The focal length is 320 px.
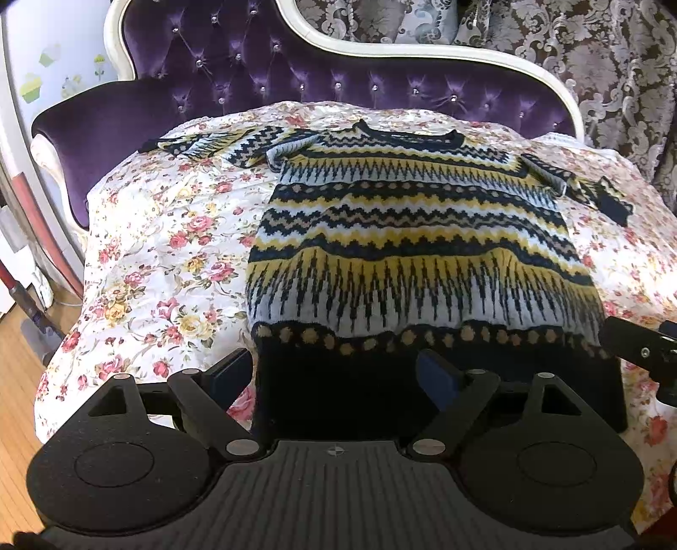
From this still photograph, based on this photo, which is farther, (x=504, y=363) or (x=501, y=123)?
(x=501, y=123)

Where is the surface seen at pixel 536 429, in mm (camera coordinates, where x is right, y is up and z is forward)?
(49, -35, 58)

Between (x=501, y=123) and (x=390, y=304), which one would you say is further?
(x=501, y=123)

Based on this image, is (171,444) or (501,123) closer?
(171,444)

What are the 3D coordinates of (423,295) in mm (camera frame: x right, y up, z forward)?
(69, -10, 237)

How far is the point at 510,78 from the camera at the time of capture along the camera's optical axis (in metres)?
0.556

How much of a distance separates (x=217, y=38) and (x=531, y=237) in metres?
0.784

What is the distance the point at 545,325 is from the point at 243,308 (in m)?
0.240

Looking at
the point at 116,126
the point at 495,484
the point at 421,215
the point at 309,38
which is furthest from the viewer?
the point at 309,38

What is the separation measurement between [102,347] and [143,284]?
0.251 ft

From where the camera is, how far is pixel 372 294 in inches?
9.58

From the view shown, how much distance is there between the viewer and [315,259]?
253mm

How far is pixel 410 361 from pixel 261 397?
0.317ft

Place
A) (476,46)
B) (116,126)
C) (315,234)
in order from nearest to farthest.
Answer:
(315,234) → (116,126) → (476,46)

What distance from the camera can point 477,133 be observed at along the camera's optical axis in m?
0.569

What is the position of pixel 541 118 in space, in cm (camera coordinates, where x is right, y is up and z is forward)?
(52.2, 41.3, 58.6)

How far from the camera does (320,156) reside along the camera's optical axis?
0.427 m

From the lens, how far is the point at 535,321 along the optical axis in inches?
8.27

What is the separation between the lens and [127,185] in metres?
0.419

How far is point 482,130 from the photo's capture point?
23.05 inches

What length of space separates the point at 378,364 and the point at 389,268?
0.309ft

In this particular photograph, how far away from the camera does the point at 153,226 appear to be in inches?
12.53

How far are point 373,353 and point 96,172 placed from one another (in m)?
0.607
